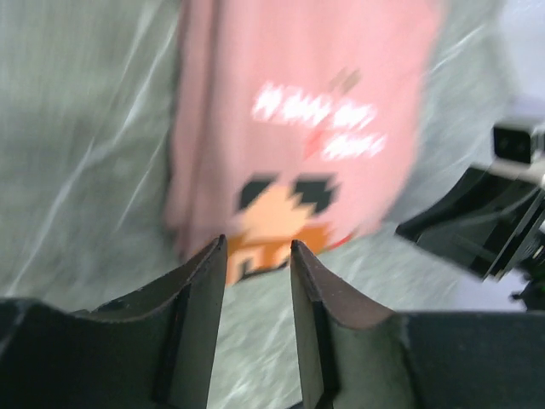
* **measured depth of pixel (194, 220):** 0.183 m
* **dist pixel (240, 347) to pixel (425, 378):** 0.253 m
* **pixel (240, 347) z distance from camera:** 0.261 m
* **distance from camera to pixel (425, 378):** 0.030 m
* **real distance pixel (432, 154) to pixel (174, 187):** 0.371 m
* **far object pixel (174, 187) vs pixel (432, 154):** pixel (432, 154)
